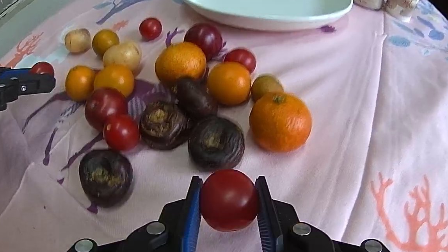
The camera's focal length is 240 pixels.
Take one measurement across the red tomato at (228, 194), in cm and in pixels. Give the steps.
True span ≈ 3.0 cm
Edges: (227, 169), (230, 231)
Apparent span = sqrt((230 - 227)^2 + (231 - 169)^2) = 62 px
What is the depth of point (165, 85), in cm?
21.4
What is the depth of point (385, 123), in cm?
18.5
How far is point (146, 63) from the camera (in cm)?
25.4
